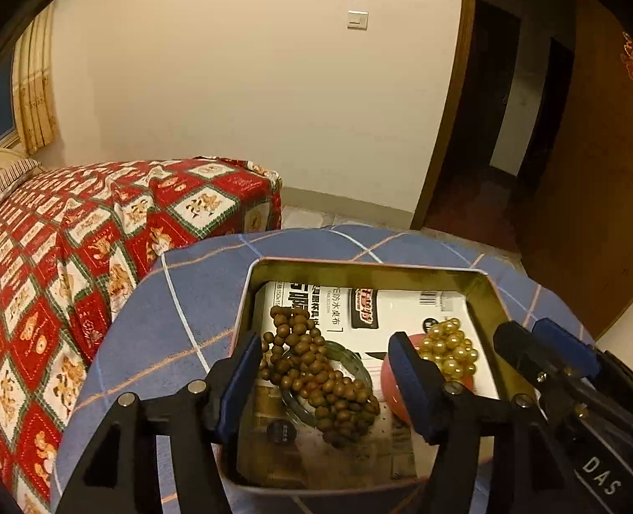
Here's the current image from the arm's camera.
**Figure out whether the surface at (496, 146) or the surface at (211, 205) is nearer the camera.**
Pretty sure it's the surface at (211, 205).

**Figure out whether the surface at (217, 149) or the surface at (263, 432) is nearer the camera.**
Pretty sure it's the surface at (263, 432).

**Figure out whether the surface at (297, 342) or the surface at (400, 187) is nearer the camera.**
Pretty sure it's the surface at (297, 342).

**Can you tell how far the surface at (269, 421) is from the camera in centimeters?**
That's 14 cm.

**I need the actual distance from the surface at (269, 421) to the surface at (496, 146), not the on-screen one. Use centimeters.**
Somewhere around 314 cm.

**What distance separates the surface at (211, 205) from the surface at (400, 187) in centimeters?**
Roughly 111 cm.

